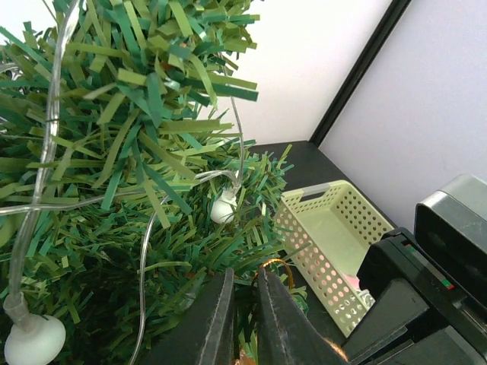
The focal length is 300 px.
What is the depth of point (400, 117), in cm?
76.2
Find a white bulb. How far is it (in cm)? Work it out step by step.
Position in the image: (222, 211)
Edge pixels: (220, 223), (228, 191)
Size in pixels = √((228 − 220)² + (223 − 191)²) = 33 px
Physical size ≈ 1.6 cm
Depth = focal length × physical size / size in pixels = 300 × 1.6 / 33 = 14.5 cm
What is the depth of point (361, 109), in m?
0.841
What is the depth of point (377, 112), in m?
0.806
